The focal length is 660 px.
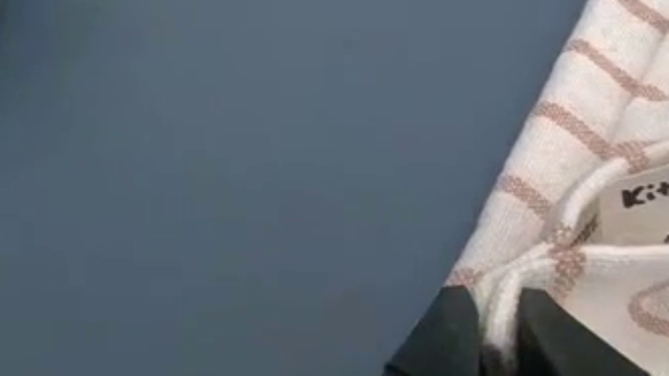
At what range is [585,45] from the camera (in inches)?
7.10

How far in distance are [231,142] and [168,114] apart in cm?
2.0

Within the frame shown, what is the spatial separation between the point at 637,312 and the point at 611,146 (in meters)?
0.046

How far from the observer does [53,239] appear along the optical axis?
16.5cm

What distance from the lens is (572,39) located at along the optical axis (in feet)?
0.611

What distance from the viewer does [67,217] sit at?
16.8 centimetres

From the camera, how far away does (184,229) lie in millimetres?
165

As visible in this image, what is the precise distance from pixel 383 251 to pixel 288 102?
55mm

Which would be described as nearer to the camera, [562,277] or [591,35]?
[562,277]

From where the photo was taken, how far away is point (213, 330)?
0.149 metres

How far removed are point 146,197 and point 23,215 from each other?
0.028 metres

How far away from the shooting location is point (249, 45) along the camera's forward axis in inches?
7.96

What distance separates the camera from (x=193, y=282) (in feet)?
0.513

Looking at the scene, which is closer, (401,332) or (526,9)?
(401,332)

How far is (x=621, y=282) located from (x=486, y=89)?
0.082m

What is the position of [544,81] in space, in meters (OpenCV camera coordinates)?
(0.064, -0.032, 0.192)

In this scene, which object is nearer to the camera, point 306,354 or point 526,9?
point 306,354

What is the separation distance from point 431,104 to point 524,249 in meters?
0.064

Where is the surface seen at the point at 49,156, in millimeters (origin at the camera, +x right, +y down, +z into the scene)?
(-71, -8, 179)

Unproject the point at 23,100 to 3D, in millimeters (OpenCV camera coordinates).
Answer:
(-82, -23, 191)

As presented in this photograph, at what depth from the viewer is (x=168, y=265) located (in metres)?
0.159
